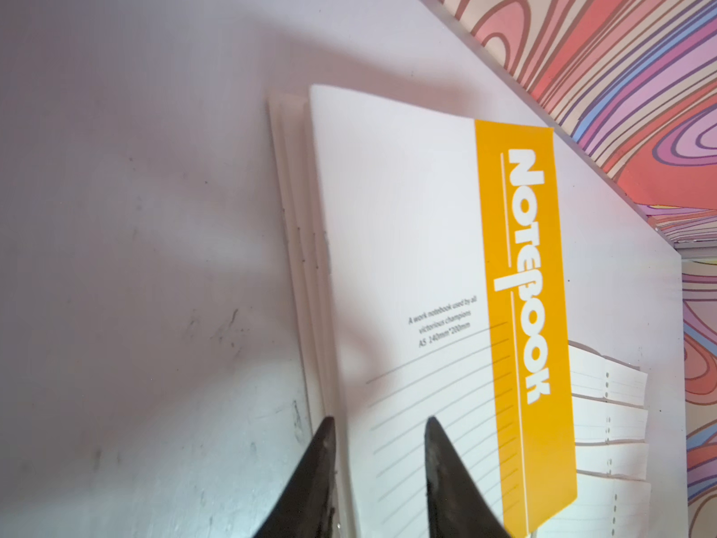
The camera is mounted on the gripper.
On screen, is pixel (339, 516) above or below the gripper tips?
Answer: below
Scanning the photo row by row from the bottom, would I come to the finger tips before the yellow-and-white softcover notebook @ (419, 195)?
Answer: yes
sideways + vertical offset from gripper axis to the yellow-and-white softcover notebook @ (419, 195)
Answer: 1.7cm to the right and 5.6cm up
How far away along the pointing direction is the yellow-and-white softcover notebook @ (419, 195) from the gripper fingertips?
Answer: 6.1cm
